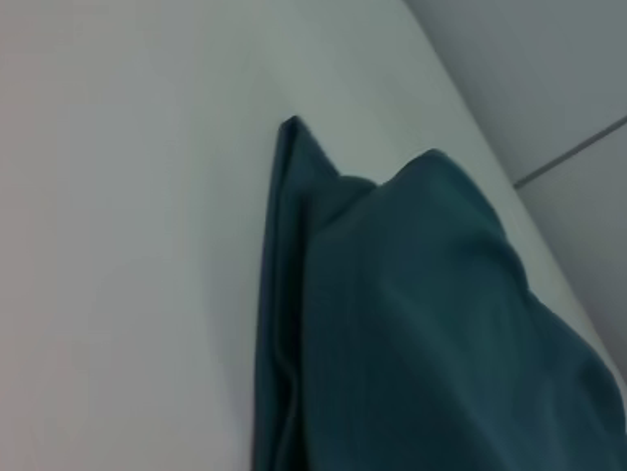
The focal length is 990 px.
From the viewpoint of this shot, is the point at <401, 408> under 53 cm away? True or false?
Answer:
true
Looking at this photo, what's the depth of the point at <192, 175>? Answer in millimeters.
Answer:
approximately 350 mm
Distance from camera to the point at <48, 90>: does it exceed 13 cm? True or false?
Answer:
true
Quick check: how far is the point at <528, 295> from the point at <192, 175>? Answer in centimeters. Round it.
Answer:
approximately 17 cm
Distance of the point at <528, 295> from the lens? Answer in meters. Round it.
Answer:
approximately 0.43 m
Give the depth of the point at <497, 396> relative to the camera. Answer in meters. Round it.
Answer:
approximately 0.35 m
